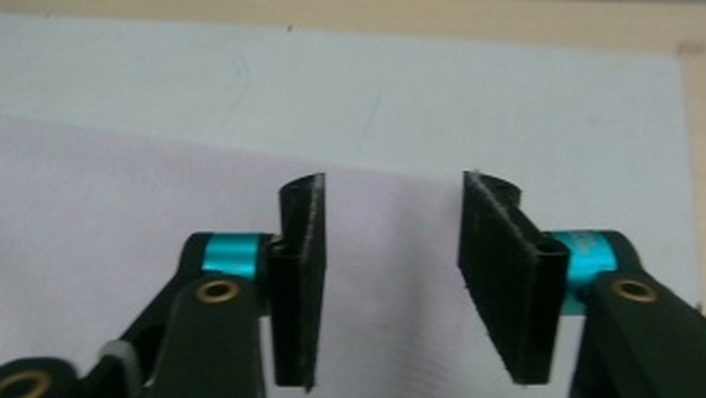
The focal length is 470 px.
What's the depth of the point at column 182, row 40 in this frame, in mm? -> It's roughly 280 mm from the lens.
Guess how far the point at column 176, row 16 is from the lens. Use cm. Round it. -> Close to 31 cm.
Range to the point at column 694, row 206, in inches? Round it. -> Estimated at 6 in.
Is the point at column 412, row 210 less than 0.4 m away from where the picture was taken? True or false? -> True.
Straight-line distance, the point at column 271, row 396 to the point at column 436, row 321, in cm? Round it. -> Roughly 6 cm.
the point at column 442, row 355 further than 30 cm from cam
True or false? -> False.
